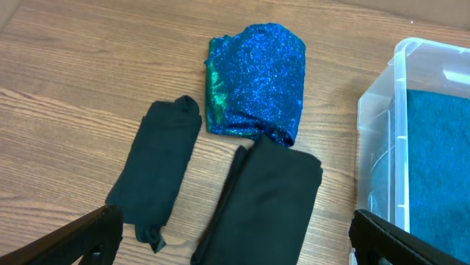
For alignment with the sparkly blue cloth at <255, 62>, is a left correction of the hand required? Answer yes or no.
no
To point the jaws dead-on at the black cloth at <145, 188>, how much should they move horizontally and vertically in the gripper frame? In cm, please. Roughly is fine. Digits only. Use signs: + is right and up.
-13, -16
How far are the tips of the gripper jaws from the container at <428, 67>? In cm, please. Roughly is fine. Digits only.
41
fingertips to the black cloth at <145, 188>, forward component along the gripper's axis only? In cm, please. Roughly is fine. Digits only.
21
